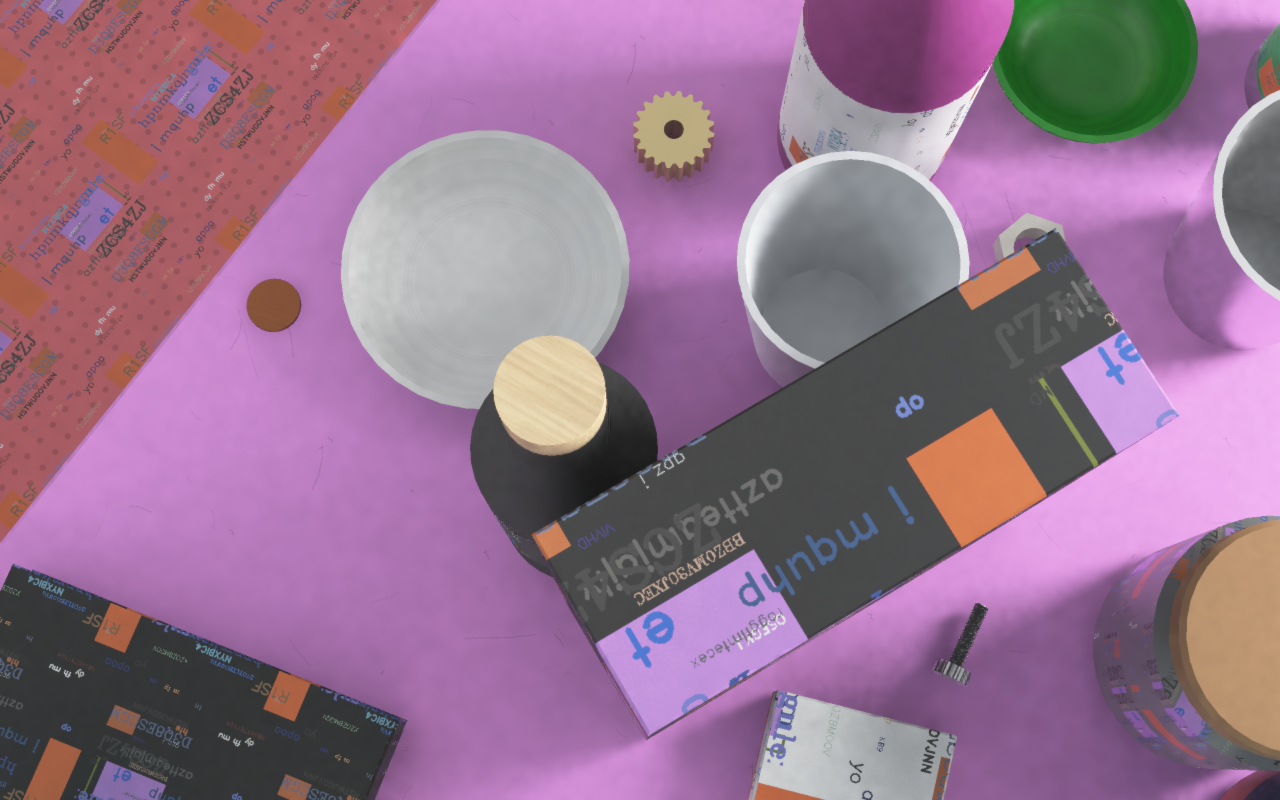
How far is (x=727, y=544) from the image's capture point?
47.9 centimetres

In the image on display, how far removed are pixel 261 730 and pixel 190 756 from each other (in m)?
0.028

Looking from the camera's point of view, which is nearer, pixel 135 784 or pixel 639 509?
pixel 639 509

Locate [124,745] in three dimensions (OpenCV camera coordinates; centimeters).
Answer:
(-19.2, 12.8, 66.7)

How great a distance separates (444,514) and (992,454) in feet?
0.932

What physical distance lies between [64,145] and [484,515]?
3.734 feet

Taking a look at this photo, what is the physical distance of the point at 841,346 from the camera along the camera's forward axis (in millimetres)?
716

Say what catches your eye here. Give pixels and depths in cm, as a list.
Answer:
- coin (273, 305): 72.1 cm
- bottle (555, 437): 47.9 cm

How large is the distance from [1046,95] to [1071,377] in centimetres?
28.0

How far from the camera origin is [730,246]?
728 millimetres

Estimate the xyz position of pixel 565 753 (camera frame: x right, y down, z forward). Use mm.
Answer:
(-29, 136, 689)

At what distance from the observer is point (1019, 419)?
48.5cm

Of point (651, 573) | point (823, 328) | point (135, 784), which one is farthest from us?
point (823, 328)

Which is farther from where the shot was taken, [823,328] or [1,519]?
[1,519]

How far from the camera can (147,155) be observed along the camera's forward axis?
169.5cm

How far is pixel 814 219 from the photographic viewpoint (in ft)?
2.205

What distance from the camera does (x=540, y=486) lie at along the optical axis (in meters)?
0.537

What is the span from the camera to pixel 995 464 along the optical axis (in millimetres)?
483
